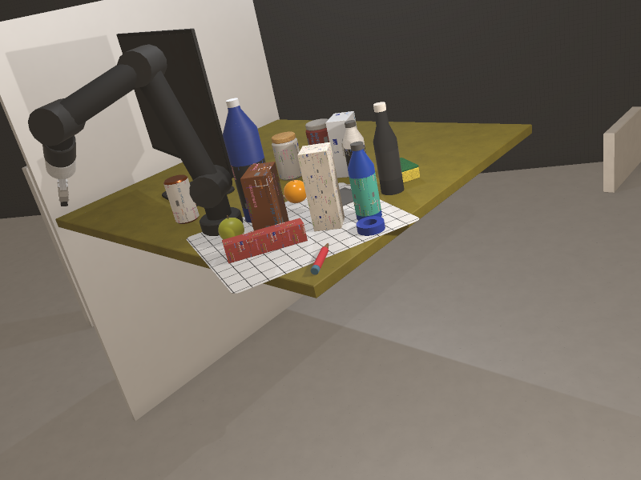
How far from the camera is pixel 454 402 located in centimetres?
202.3

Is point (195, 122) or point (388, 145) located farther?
point (195, 122)

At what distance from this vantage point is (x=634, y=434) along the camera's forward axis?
1.763m

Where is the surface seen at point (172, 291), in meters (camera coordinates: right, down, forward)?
(-0.561, 0.196, 2.305)

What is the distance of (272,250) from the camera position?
138.7 cm

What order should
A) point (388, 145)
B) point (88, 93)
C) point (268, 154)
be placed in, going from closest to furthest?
point (88, 93), point (388, 145), point (268, 154)

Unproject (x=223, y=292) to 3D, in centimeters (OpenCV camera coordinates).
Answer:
(-39.7, 21.6, 249.6)

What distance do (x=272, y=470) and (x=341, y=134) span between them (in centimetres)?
106.5

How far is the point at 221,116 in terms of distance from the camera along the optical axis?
235.9 centimetres

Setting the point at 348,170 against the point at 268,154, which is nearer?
the point at 348,170

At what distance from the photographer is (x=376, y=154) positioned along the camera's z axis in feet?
5.017

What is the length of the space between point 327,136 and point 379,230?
0.522 metres

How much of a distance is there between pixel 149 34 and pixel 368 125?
85.4cm

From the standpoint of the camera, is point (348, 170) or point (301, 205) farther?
point (301, 205)

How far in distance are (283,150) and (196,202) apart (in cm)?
37.3

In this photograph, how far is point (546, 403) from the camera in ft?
6.364

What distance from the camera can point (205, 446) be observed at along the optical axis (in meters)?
2.065

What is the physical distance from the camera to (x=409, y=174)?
5.295 ft

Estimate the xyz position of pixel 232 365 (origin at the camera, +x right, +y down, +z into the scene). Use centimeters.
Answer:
(-35.6, 50.9, 246.8)

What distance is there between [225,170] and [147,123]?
615mm

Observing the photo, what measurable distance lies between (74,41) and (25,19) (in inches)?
6.09

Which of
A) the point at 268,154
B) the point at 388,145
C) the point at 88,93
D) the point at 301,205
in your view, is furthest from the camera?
the point at 268,154

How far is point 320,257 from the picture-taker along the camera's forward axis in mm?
1275
